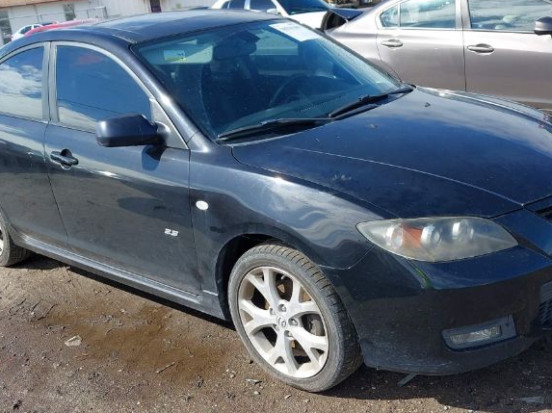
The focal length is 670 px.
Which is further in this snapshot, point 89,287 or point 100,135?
point 89,287

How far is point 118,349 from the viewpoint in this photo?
12.6 feet

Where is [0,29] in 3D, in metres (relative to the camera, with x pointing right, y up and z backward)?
(-19.43, 12.51, -47.36)

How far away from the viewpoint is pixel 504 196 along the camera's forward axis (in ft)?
9.24

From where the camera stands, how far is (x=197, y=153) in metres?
3.31

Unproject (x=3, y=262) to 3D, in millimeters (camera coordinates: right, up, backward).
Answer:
(-2102, -430, -5200)

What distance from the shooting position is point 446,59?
22.9ft

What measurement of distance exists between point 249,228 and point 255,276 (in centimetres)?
25

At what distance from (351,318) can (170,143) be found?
4.30 feet

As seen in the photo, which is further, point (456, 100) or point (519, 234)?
point (456, 100)

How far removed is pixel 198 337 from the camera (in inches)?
152

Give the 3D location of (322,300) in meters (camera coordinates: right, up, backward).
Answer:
(0.20, -0.40, -2.87)

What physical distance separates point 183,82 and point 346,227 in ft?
4.47

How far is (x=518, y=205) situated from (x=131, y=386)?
2.10 m

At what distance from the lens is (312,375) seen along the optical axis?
309cm

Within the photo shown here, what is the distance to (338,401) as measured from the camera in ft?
10.2

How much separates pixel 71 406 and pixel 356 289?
1624 millimetres

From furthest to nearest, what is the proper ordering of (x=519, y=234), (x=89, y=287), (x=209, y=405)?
1. (x=89, y=287)
2. (x=209, y=405)
3. (x=519, y=234)

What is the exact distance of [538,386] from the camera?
300 cm

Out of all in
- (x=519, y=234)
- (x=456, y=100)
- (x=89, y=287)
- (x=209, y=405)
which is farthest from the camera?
(x=89, y=287)

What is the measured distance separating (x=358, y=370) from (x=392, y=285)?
2.65 ft

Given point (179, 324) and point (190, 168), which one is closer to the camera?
point (190, 168)

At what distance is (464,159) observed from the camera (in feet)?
9.97
